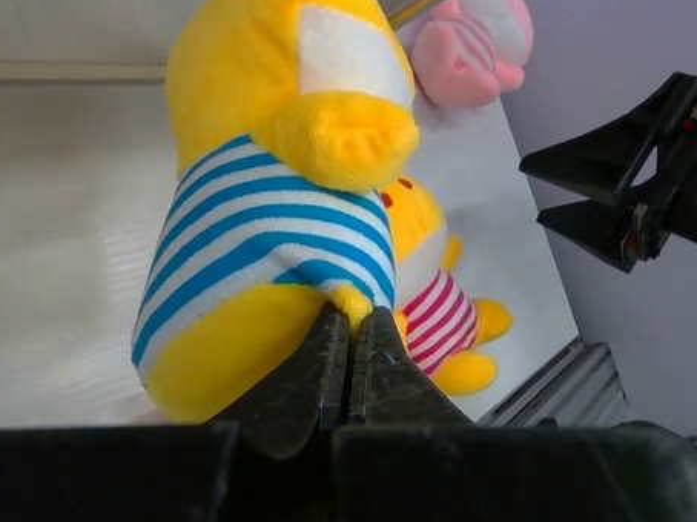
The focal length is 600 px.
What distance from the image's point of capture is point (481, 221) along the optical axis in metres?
0.608

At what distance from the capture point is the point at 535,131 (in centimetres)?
75.7

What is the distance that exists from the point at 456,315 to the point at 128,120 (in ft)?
0.796

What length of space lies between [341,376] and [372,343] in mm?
16

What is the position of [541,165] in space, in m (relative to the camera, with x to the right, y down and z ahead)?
(0.136, -0.068, 0.416)

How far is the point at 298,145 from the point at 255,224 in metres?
0.025

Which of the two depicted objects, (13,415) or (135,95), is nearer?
(13,415)

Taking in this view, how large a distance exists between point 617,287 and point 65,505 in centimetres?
78.0

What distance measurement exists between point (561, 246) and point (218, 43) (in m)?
0.644

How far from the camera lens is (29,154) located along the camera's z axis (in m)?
0.306

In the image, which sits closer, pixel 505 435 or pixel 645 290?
pixel 505 435

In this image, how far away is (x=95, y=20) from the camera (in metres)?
0.276

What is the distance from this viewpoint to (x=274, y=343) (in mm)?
137

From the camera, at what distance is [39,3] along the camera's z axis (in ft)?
0.849

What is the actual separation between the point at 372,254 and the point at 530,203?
59.7 centimetres

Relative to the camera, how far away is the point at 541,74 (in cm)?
73.6

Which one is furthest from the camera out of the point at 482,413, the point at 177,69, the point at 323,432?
the point at 482,413

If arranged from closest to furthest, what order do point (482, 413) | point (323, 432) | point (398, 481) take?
point (398, 481) < point (323, 432) < point (482, 413)

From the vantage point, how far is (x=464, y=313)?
0.422 metres

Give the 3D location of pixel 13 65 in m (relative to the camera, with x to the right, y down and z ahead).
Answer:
(-0.135, -0.079, 0.247)

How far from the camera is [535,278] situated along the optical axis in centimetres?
66.4

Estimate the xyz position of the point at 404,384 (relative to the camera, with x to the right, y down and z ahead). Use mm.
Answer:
(9, 19, 92)

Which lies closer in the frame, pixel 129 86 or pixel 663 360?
pixel 129 86
